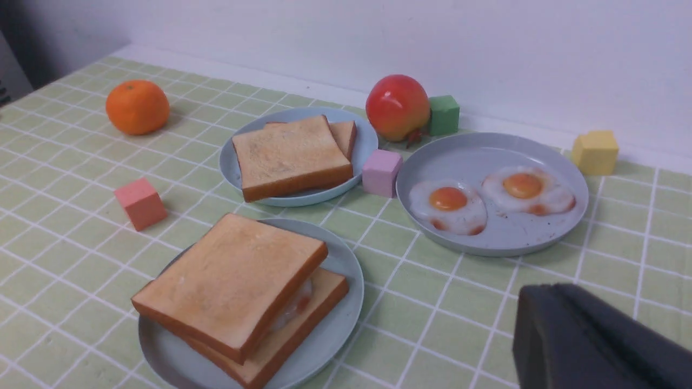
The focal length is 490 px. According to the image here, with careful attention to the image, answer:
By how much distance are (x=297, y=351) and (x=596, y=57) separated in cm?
43.4

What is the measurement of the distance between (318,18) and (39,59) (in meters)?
0.806

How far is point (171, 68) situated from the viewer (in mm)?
819

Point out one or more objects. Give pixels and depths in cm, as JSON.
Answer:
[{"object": "sandwich", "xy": [232, 280], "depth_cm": 39.5}, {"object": "plate", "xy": [347, 313], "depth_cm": 41.1}]

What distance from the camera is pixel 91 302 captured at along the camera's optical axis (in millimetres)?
447

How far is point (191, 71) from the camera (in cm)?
80.4

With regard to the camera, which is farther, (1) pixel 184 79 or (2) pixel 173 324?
(1) pixel 184 79

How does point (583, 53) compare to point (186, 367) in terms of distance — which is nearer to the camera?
point (186, 367)

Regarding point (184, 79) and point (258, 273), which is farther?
point (184, 79)

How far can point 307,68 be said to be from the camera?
0.739 m

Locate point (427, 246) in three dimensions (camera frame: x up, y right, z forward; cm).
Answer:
(-4.1, 6.8, 46.7)

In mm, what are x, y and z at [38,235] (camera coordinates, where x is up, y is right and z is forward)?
(-34, -338, 523)

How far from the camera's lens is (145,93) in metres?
0.640

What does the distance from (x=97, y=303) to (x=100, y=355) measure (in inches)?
2.35

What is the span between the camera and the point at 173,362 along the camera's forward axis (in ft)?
1.273

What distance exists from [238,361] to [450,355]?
159mm

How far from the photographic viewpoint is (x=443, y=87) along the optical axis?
0.644m

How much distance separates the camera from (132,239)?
0.507m
